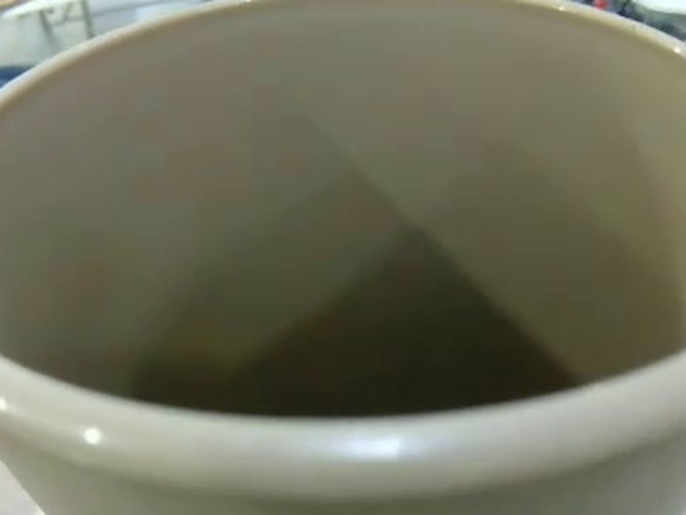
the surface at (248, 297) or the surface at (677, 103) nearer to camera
The surface at (677, 103)
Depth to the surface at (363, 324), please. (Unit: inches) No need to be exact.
5 inches
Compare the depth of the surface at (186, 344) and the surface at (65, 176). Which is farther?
The surface at (186, 344)
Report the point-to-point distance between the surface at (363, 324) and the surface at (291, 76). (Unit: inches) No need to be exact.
2 inches
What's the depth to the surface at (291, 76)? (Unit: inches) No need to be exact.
4 inches
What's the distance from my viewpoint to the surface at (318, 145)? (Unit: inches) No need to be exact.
5 inches
